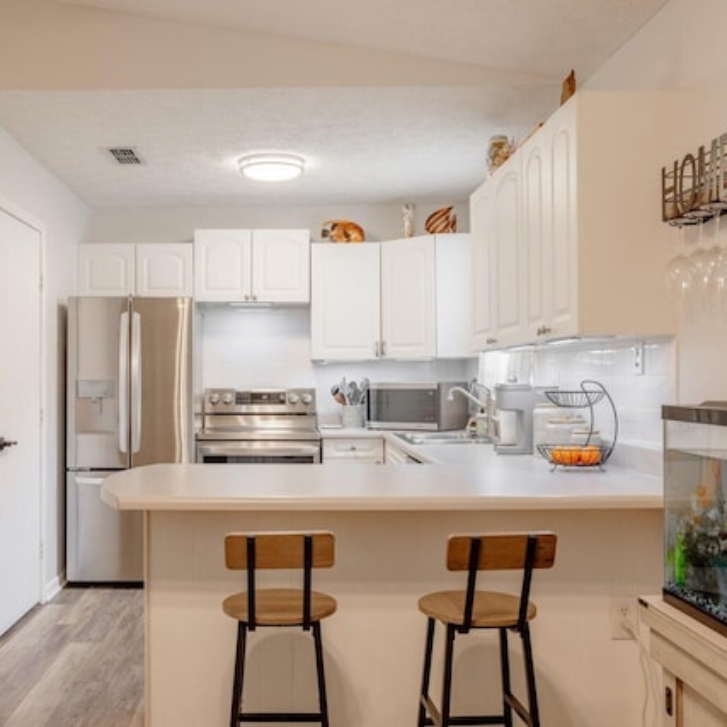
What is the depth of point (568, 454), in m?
2.643
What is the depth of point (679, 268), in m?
2.217
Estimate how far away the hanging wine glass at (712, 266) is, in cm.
209.8
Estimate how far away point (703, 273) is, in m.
2.150
